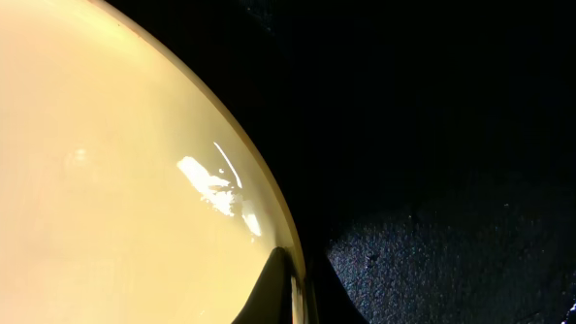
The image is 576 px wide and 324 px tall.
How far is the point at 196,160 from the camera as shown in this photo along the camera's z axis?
0.099 meters

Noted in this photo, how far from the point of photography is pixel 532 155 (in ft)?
0.280

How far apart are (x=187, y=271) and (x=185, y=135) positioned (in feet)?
0.169

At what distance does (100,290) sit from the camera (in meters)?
0.119

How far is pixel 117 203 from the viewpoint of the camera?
0.354 feet

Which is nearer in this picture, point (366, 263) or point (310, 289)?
point (310, 289)

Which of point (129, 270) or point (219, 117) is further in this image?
point (129, 270)

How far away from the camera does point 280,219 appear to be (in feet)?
0.319

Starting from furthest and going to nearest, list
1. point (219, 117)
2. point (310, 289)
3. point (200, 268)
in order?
point (200, 268), point (219, 117), point (310, 289)

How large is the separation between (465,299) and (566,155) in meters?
0.054

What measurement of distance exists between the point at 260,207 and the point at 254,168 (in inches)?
0.54

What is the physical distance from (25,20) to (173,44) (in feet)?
0.152

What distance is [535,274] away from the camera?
3.86 inches

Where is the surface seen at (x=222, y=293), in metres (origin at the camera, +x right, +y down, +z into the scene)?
(-0.024, 0.048, 0.116)

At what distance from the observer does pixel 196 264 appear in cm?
11.3

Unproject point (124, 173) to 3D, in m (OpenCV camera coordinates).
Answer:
(-0.054, 0.004, 0.103)

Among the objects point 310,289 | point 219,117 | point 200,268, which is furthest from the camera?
point 200,268

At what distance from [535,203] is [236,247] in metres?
0.093

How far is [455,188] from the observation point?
0.298ft

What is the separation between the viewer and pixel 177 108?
0.093 meters

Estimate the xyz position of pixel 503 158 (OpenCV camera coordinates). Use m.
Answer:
(0.060, -0.001, 0.086)

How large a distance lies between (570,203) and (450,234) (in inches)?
1.31
